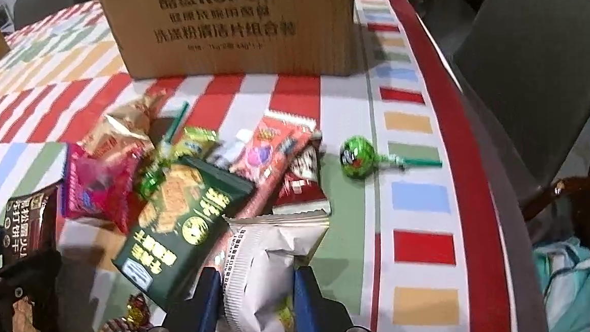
The maximum extent of the dark green cracker packet seen at (x=179, y=225) is roughly 8 cm.
Measured point to point, the green lollipop seen at (x=360, y=158) and the dark green cracker packet seen at (x=179, y=225) are 11 cm apart.
